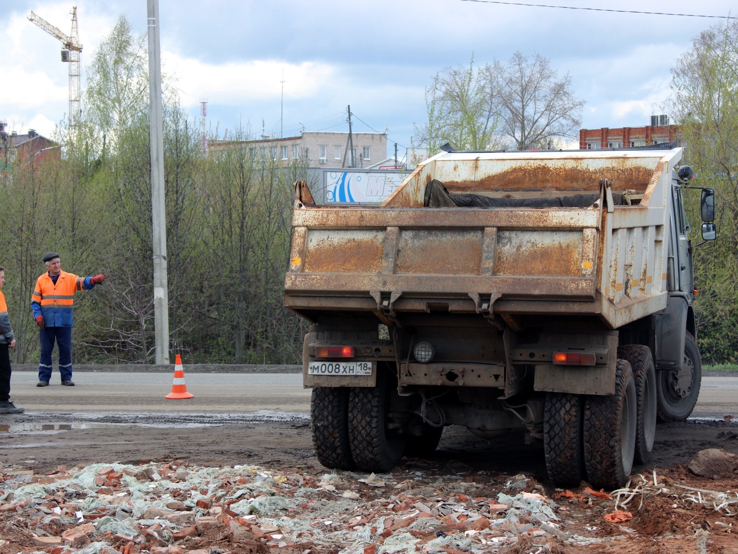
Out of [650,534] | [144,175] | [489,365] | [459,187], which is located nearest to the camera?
[650,534]

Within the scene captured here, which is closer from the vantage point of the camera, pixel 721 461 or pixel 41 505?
pixel 41 505

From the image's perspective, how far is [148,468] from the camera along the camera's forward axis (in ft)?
18.6

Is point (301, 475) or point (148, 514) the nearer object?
point (148, 514)

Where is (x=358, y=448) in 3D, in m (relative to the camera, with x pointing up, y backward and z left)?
(-1.34, -6.11, 0.08)

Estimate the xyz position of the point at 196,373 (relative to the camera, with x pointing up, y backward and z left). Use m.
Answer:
(-1.73, -14.10, 3.12)

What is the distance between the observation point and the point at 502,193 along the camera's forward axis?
7.98 metres

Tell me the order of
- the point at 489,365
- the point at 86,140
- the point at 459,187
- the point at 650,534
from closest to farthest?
the point at 650,534, the point at 489,365, the point at 459,187, the point at 86,140

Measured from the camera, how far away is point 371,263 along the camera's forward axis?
5551 mm

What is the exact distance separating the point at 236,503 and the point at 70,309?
779 centimetres

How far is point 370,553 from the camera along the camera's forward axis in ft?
13.6

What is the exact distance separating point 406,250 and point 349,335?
889 millimetres

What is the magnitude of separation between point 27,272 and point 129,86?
1172 cm

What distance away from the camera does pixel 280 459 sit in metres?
6.75

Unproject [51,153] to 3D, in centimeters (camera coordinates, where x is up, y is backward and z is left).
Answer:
(390, -2462, 1000)

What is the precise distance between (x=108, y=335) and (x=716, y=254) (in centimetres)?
1597

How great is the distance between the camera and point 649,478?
5675 mm

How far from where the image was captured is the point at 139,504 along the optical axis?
4817 mm

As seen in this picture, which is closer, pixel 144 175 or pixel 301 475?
pixel 301 475

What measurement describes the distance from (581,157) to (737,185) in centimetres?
1470

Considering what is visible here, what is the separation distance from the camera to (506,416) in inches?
237

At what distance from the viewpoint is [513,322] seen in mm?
5324

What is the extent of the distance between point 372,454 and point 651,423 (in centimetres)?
251
